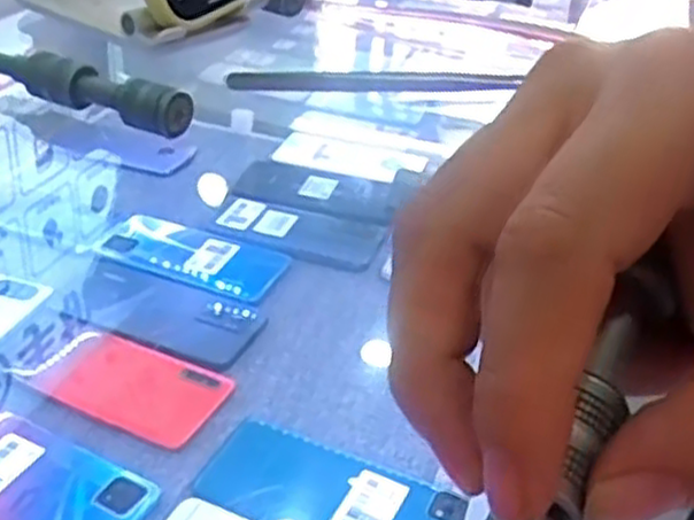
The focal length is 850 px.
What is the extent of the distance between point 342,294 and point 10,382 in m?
0.266

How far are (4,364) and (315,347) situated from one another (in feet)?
0.729

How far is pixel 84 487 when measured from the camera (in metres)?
0.507

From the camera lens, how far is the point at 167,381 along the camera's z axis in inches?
22.97

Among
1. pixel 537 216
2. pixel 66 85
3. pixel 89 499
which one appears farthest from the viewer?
pixel 89 499

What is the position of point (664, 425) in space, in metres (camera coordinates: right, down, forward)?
(0.048, 0.025, 0.130)

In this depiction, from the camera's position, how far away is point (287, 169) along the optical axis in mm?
865

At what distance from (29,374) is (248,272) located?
0.648 feet

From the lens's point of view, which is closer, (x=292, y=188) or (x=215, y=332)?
(x=215, y=332)

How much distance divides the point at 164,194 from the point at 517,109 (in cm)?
72.4

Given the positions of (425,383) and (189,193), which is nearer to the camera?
(425,383)

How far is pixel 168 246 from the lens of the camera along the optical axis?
729 millimetres

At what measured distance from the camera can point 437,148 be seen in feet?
2.865

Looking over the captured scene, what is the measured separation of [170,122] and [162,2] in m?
0.082

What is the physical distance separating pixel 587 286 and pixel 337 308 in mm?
566

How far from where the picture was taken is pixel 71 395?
57.3cm

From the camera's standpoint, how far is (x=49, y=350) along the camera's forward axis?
0.607 meters

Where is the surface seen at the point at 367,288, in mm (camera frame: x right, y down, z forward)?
(17, 24, 713)

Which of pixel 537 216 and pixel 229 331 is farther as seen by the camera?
pixel 229 331

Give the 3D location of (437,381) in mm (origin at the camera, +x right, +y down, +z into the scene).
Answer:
(15, 20, 138)

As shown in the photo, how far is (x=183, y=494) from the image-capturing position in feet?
1.667

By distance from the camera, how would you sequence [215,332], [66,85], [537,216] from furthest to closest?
[215,332] > [66,85] > [537,216]

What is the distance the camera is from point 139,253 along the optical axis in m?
0.720
